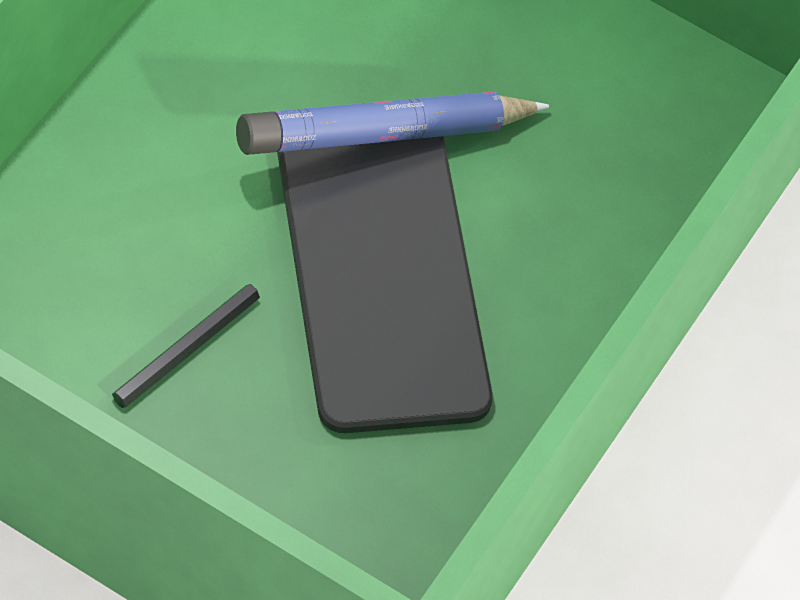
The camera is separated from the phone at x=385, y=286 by 4.3 feet.
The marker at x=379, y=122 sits 4.4 feet from the camera.
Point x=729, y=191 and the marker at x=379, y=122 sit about 0.6 feet from each other.
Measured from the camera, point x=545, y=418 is 4.3 feet away.
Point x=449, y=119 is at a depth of 4.4 feet.
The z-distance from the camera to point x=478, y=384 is 4.2 feet.
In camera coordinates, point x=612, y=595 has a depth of 4.1 feet.
